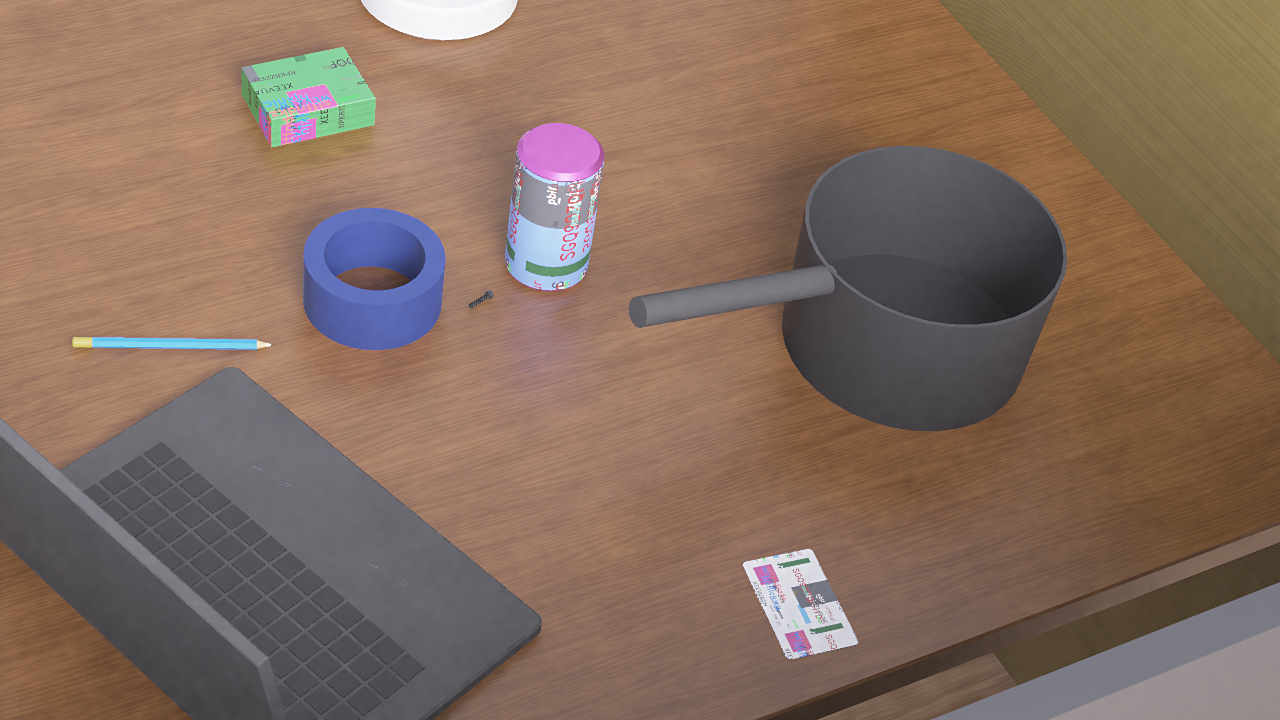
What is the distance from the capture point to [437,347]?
1577 mm

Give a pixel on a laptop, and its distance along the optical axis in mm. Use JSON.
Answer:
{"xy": [261, 561], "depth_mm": 1401}

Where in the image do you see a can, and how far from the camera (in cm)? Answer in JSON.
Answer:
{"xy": [553, 206], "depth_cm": 156.6}

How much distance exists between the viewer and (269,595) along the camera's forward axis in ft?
4.538

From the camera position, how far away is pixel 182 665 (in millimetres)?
1245

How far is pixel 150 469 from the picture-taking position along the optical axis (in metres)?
1.443

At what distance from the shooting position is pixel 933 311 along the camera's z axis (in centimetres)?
167.0

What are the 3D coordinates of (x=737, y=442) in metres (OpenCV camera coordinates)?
(0.072, 0.061, 1.549)

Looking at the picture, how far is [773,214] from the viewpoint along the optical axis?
5.685 feet

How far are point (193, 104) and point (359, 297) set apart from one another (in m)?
0.308

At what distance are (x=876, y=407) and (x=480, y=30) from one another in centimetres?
53.0

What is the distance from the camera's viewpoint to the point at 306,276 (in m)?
1.557

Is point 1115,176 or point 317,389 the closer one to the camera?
point 317,389

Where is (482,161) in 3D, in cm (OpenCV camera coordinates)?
(-13.1, -16.5, 173.2)

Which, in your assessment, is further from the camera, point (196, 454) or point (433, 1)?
point (433, 1)

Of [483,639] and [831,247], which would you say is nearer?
[483,639]

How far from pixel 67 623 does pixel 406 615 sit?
22.0 cm

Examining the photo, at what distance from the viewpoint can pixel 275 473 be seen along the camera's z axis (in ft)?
4.778

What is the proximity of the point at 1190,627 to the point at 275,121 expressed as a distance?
3.210ft
